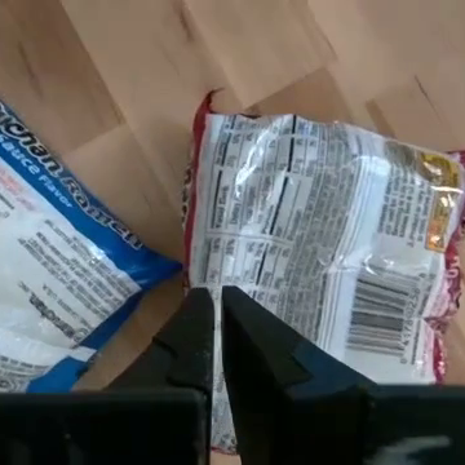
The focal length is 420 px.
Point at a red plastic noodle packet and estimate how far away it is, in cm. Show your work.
Pixel: (332, 208)
Endpoints: (184, 223), (459, 266)
Apparent size = √((459 - 184)² + (266 - 223)²) = 278 px
Actual size ≈ 9.0 cm
Depth = focal length · actual size / apparent size = 420 · 9.0 / 278 = 13.6 cm
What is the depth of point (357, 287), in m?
0.131
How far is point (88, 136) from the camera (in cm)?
16.7
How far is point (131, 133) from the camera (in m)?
0.168
